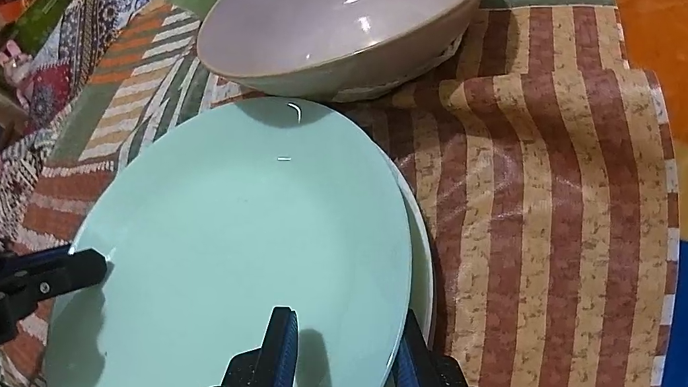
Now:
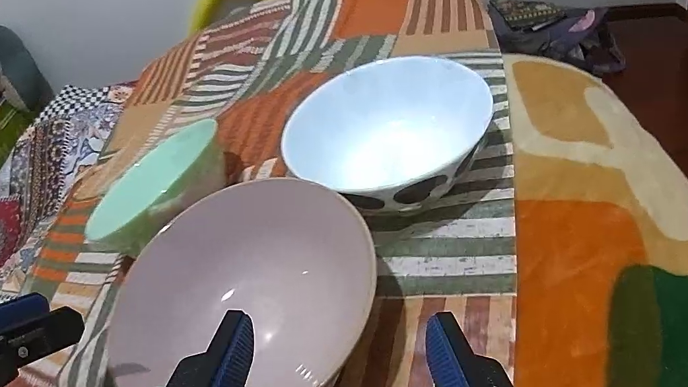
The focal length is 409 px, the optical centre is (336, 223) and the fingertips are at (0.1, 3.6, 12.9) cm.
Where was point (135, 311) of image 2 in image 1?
[224, 33]
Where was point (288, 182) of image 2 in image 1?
out of view
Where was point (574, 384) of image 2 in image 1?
[685, 83]
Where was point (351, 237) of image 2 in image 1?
out of view
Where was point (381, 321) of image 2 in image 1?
[491, 24]
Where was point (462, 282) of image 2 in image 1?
out of view
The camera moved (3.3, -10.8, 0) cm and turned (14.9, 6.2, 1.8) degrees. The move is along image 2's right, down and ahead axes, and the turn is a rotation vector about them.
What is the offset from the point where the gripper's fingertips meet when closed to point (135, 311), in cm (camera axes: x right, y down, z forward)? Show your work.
Same point in image 1: (224, 33)
Lens distortion: too large to triangulate
Estimated depth ≈ 21.9 cm
Right of the camera ≈ -12.0 cm
Down from the camera ≈ 5.2 cm
From the fingertips = (right, down, depth) - fingertips = (-12.0, 5.2, 21.9) - (0.1, 3.6, 12.9) = (-12.1, 1.6, 9.0) cm
Would the fingertips close on that exact spot? no
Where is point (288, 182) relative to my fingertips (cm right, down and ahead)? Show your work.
Same point in image 1: out of view, so can't triangulate
Estimated depth ≈ 23.7 cm
Right of the camera = (x - centre x) · depth / focal length = (288 - 336) · 23.7 / 409 = -2.8 cm
Down from the camera = (y - centre y) · depth / focal length = (182 - 223) · 23.7 / 409 = -2.4 cm
From the fingertips = (right, down, depth) - fingertips = (-2.8, -2.4, 23.7) - (0.1, 3.6, 12.9) = (-2.9, -6.0, 10.8) cm
Would the fingertips close on that exact spot? no
